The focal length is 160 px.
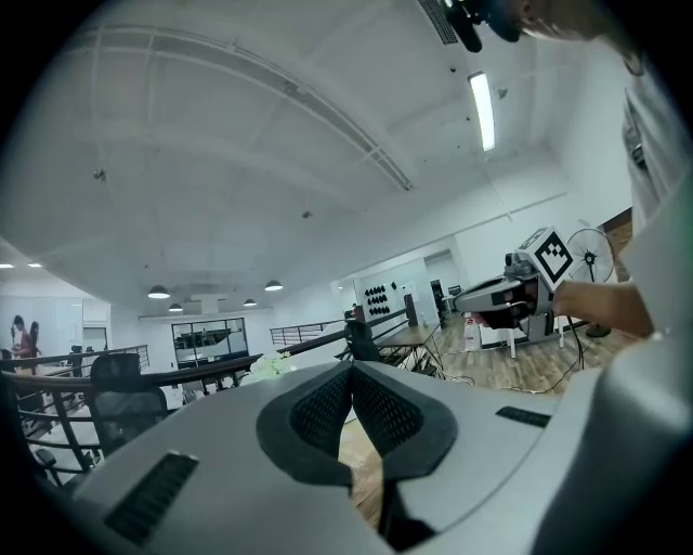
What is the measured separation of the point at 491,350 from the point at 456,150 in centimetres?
367.1

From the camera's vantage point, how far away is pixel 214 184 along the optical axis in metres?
2.148

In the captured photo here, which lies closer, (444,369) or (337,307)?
(444,369)

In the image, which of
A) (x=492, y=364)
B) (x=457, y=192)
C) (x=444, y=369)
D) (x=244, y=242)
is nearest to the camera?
(x=492, y=364)

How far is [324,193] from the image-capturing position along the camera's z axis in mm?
3176

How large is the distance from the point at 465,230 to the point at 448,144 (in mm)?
1613

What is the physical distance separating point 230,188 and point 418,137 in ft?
10.914

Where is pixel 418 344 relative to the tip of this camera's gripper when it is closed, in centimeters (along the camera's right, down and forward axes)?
(72.7, 64.4, 148.0)

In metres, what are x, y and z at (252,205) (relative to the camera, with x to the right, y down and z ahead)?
(-1.994, -1.517, 2.947)

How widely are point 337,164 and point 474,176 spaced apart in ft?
8.764

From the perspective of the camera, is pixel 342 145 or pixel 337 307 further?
pixel 337 307

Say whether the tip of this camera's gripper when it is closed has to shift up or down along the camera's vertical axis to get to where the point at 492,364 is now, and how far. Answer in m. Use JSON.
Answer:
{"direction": "down", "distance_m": 1.211}

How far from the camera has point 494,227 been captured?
93.69 inches

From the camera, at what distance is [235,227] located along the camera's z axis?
11.010ft

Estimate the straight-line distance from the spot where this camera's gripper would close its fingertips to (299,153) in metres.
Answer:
2.949

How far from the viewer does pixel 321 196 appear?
3242 millimetres

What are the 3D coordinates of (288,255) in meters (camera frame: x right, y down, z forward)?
(-2.018, -0.774, 5.243)

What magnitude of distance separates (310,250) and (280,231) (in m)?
1.192

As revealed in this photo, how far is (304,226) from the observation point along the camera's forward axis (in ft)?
13.553

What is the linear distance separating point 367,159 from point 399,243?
5.965 ft

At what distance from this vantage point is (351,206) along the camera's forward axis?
379.4 cm

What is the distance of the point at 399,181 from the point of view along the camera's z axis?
300.0 centimetres

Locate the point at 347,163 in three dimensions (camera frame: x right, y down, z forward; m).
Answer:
(-0.035, -2.013, 2.511)

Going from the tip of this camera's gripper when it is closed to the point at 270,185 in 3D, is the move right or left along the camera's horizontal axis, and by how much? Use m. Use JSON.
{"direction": "left", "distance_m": 1.462}

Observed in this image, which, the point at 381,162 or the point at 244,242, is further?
the point at 244,242

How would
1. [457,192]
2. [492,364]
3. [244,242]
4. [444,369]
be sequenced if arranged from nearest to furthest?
[492,364] → [444,369] → [457,192] → [244,242]

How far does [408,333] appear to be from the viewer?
2250 millimetres
